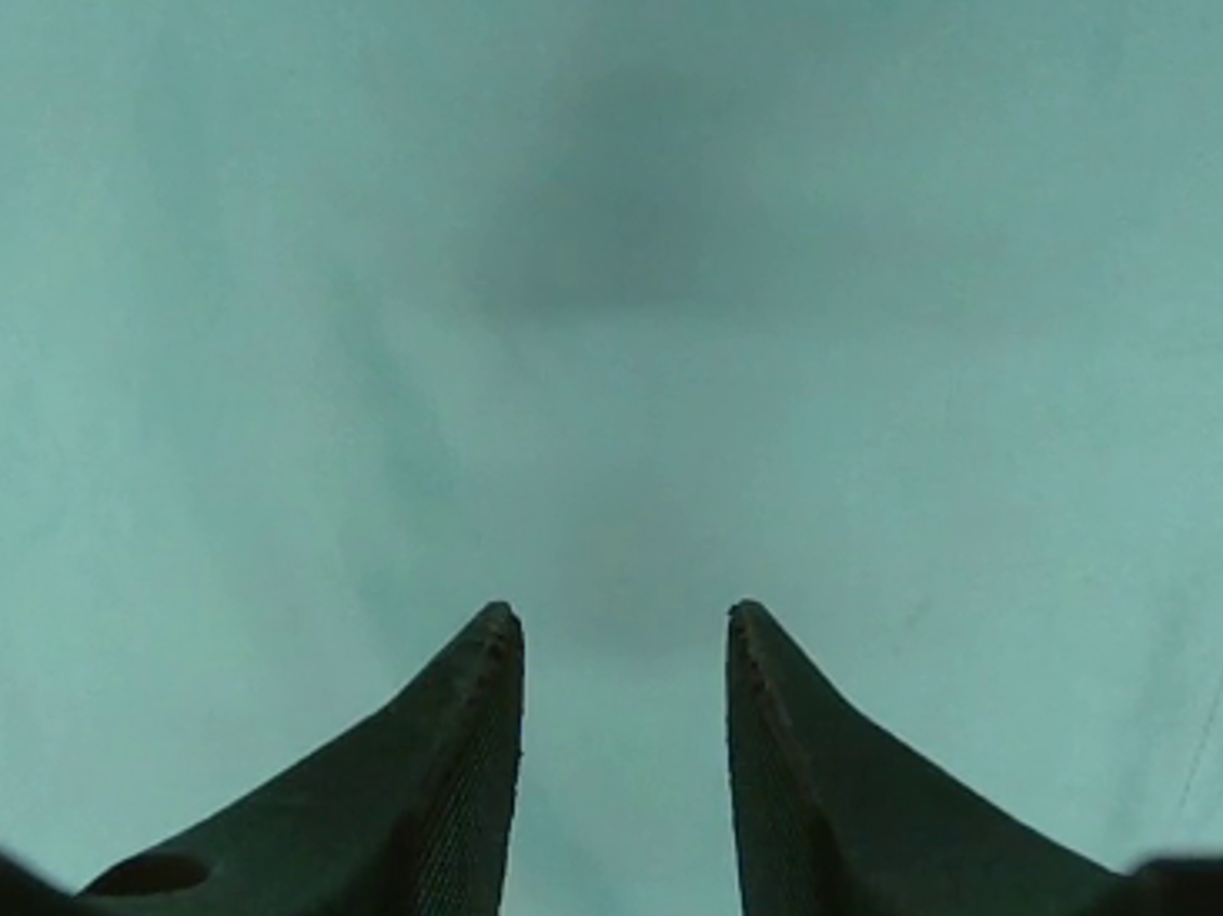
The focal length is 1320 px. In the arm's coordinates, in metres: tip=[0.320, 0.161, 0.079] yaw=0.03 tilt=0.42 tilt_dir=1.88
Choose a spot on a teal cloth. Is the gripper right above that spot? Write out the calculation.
Teal cloth: at (265, 162)
Where the gripper would land: (677, 393)
Gap right in the picture ≈ -0.062 m
Gap up in the picture ≈ 0.036 m
Picture right, in the arm's axes = (cos(yaw), sin(yaw)) = (cos(0.03), sin(0.03)) = (1.000, 0.030)
Picture up, in the arm's axes = (-sin(yaw), cos(yaw)) = (-0.030, 1.000)
Move = gap right * picture right + gap up * picture up = -0.062 * (1.000, 0.030) + 0.036 * (-0.030, 1.000) = (-0.063, 0.034) m
Target = tip + move = (0.320, 0.161) + (-0.063, 0.034) = (0.257, 0.195) m
Length of the move = sqrt((-0.063)^2 + 0.034^2) = 0.072 m
Lined up (within 0.02 m)? 0.072 >= 0.02, so no
